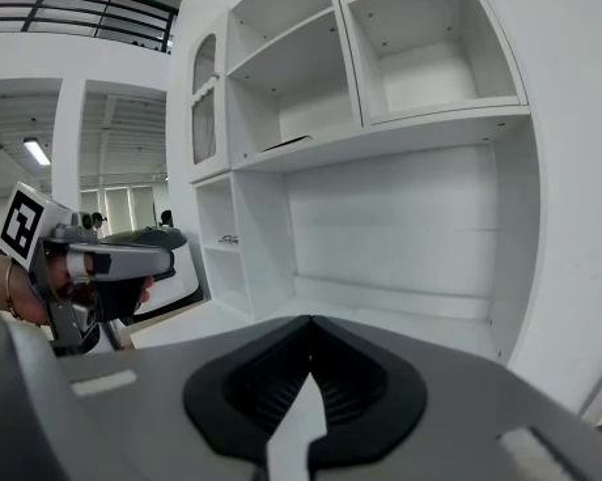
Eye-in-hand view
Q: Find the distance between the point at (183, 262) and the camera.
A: 110.8cm
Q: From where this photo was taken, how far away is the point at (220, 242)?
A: 75.0cm
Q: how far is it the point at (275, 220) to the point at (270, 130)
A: 34.2cm
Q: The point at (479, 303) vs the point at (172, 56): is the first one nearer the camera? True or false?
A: true
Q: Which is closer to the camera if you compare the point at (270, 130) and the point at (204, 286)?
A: the point at (270, 130)
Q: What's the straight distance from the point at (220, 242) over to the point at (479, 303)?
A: 89.4cm
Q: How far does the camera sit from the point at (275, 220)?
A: 72.3cm
